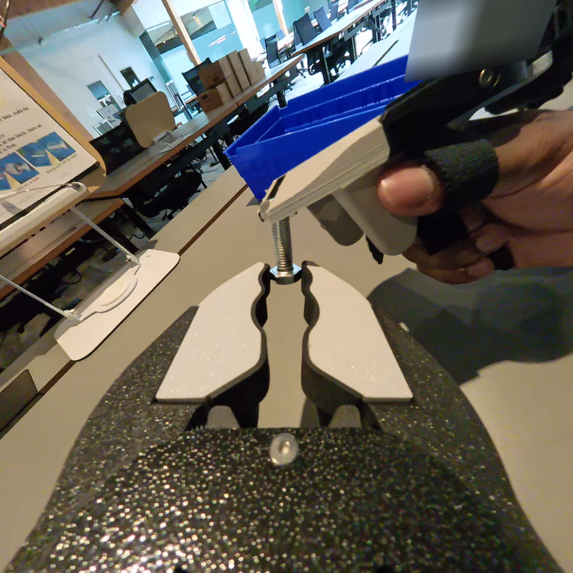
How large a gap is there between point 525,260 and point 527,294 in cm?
6.9

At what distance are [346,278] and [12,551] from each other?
38.9 centimetres

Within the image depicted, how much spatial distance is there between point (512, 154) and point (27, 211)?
1.826 feet

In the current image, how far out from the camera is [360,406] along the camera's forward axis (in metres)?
0.064

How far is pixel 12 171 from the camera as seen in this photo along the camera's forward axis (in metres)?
0.354

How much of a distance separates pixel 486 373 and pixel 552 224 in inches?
4.01

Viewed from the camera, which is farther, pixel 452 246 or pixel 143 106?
pixel 143 106

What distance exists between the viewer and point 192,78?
2376 mm

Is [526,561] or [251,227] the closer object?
[526,561]

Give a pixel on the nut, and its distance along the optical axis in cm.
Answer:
[284,275], 12.9 cm

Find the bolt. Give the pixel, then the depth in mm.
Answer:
[281, 246], 128 mm

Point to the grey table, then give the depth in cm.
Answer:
[217,235], 45.2 cm

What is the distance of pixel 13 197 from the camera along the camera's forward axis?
0.354 metres

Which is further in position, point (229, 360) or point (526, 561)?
point (229, 360)

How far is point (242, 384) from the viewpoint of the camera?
6.7cm

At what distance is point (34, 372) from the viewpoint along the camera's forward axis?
1.243 ft

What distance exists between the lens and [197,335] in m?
0.082

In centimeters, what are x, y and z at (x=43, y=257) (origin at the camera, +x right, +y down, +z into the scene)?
(-122.9, -14.4, 121.4)

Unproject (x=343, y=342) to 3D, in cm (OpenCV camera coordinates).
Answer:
(1.9, 1.9, 8.1)

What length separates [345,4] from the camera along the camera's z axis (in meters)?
4.826
